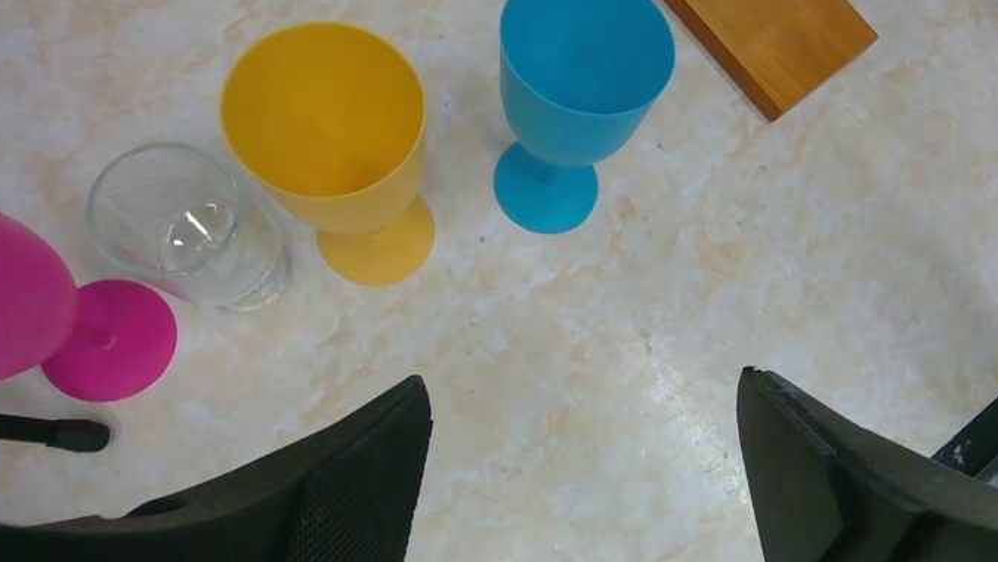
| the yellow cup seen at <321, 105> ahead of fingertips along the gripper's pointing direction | 19.7 centimeters |
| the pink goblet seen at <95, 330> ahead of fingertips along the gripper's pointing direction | 15.0 centimeters |
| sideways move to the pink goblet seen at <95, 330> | left by 29.7 centimeters |
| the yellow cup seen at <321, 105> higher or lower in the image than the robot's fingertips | higher |
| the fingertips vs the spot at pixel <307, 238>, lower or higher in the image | lower |
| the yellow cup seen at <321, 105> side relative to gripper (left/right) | left |
